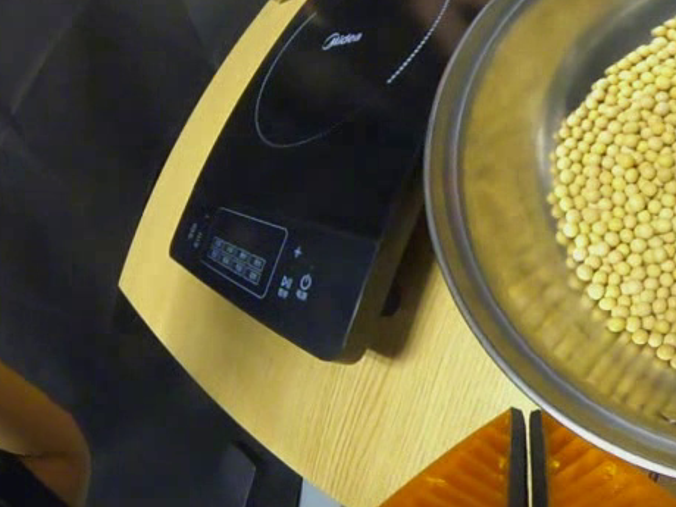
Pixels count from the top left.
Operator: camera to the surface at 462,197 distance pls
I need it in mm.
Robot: That's 158 millimeters.
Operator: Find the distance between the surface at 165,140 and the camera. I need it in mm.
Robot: That's 1052 millimeters.
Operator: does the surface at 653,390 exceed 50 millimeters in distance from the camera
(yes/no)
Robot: yes
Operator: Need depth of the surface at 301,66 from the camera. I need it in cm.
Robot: It's 32.7 centimeters away.
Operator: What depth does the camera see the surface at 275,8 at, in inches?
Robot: 23.9 inches, roughly.
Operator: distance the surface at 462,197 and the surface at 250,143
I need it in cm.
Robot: Close to 21.2 centimeters.
